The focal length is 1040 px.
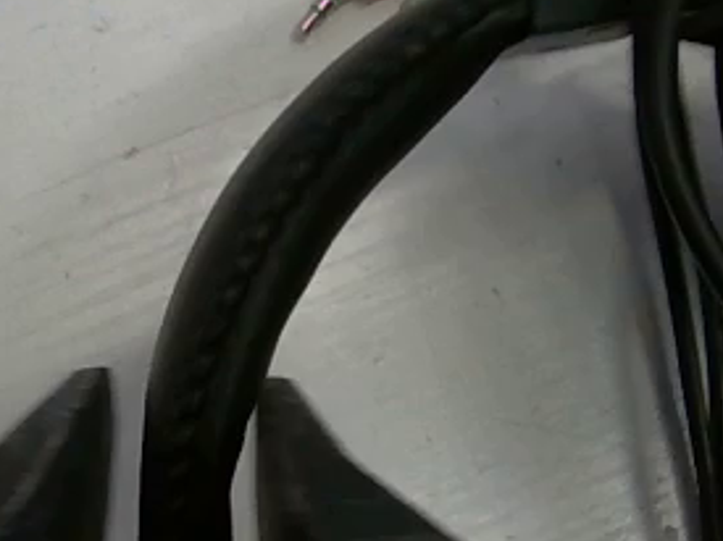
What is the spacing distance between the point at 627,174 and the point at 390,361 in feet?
0.180

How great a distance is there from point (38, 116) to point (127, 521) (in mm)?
71

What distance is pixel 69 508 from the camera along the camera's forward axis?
107 mm

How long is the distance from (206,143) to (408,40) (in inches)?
2.10

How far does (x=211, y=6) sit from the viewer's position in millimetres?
182

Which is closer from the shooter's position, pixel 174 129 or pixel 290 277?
pixel 290 277

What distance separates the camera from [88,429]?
0.402 feet

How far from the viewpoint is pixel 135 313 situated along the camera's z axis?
0.570 feet

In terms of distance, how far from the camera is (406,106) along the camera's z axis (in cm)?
13.8

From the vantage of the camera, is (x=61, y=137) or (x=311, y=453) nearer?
(x=311, y=453)

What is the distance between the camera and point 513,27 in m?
0.143

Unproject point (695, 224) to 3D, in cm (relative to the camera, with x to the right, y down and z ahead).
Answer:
(5.1, -0.7, 17.0)

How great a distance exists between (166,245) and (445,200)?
0.050m

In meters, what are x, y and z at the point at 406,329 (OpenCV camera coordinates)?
(0.007, 0.010, 0.183)

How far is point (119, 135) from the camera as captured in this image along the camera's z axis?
17.7 centimetres

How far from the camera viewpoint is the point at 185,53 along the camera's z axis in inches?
7.10

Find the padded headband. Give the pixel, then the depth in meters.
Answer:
[232, 248], 0.132 meters

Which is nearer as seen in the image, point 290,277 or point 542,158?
point 290,277
